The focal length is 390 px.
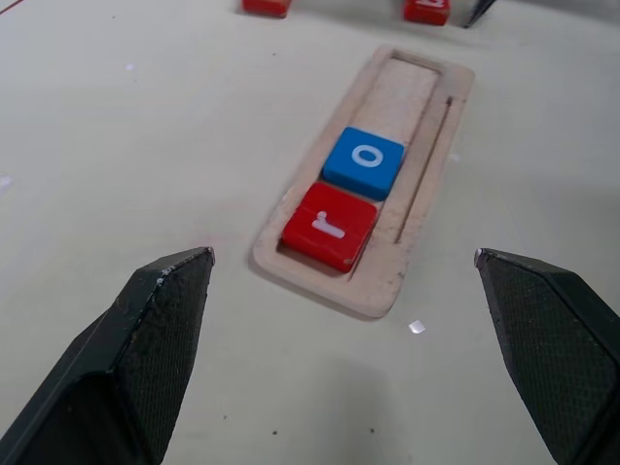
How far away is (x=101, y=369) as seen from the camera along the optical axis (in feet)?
0.184

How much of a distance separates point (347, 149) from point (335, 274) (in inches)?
2.47

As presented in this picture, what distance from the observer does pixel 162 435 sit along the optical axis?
7.0cm

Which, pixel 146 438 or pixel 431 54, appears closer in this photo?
pixel 146 438

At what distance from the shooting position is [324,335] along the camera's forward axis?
139 mm

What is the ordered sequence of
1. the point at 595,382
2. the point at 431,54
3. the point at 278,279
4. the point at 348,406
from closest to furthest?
the point at 595,382 → the point at 348,406 → the point at 278,279 → the point at 431,54

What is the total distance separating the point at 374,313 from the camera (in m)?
0.142

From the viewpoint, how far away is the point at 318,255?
5.86 inches

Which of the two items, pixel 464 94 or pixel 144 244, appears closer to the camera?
pixel 144 244

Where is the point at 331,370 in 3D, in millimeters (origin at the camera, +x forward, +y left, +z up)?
(132, -7, -48)

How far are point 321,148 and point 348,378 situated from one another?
4.15 inches

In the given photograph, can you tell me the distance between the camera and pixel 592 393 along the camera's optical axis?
6.1 centimetres

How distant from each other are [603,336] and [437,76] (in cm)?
19.3

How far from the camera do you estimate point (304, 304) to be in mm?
145

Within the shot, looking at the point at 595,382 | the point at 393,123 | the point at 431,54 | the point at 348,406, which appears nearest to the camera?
the point at 595,382

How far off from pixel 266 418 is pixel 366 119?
14.8cm

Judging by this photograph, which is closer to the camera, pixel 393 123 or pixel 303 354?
pixel 303 354

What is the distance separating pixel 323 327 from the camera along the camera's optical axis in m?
0.141

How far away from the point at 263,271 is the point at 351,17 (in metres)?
0.194

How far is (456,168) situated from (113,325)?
167 millimetres

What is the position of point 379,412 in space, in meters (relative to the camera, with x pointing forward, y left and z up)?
(0.125, -0.023, -0.059)

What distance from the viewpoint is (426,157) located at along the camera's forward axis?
18.5 cm

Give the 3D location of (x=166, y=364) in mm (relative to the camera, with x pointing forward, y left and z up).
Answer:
(72, 27, -25)
